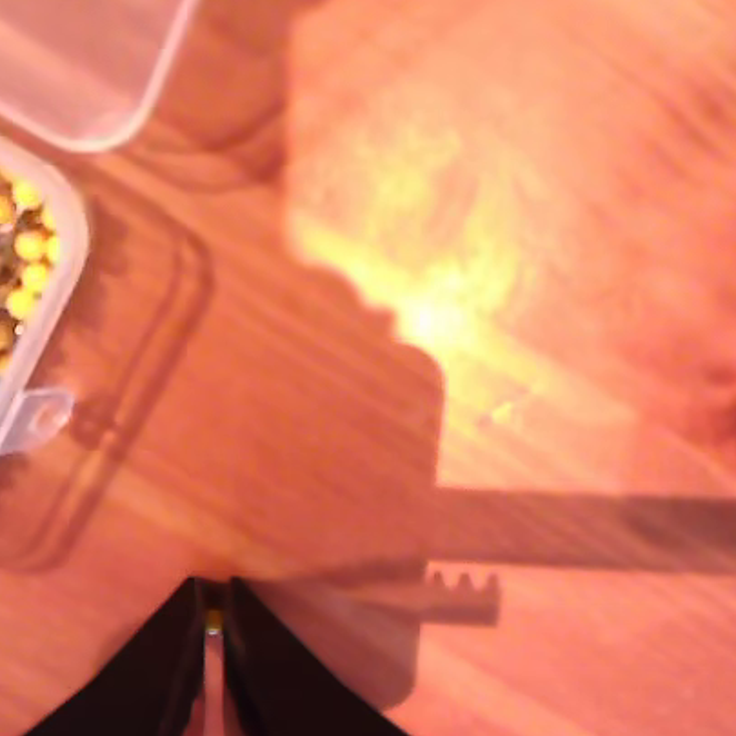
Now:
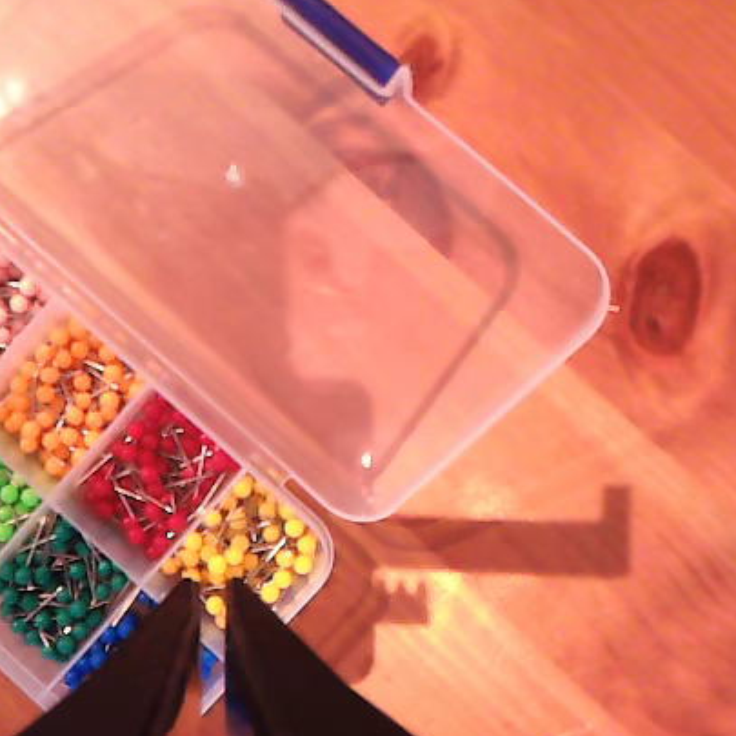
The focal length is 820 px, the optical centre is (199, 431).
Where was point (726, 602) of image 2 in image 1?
[731, 154]
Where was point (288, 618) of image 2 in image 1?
[47, 333]
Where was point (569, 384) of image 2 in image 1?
out of view
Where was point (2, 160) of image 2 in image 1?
out of view
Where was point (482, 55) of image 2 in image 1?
out of view
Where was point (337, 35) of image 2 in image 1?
out of view
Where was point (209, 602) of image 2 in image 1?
out of view
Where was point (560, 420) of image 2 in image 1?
out of view
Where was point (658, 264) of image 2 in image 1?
out of view
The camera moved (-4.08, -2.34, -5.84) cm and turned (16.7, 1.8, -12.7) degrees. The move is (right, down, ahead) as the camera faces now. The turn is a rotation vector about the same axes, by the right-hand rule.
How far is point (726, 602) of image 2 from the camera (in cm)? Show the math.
Same point in image 1: (731, 154)
Lens distortion: small
Without the rotation = (731, 154) rotated by (-16.7, -1.8, 12.7) degrees = (698, 516)
Shift in y = 516 − 602 = -86 px
Pixels from centre = 516 − 431 = 85 px
Depth = (focal length × move down − pixels from centre × move ahead) ÷ shift = (820 × (-2.34) − 85 × (-5.84)) ÷ (-86) = (-1918.8 − (-496.4)) ÷ (-86) = -1422.4 ÷ (-86) = 16.5 cm
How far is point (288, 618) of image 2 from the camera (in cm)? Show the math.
Same point in image 1: (47, 333)
Lens distortion: small
Without the rotation = (47, 333) rotated by (-16.7, -1.8, 12.7) degrees = (19, 538)
Shift in x = 19 − 288 = -269 px
Pixels from centre = 19 − 199 = -180 px
Depth = (focal length × move right − pixels from centre × move ahead) ÷ shift = (820 × (-4.08) − (-180) × (-5.84)) ÷ (-269) = (-3345.6 − 1051.2) ÷ (-269) = -4396.8 ÷ (-269) = 16.3 cm
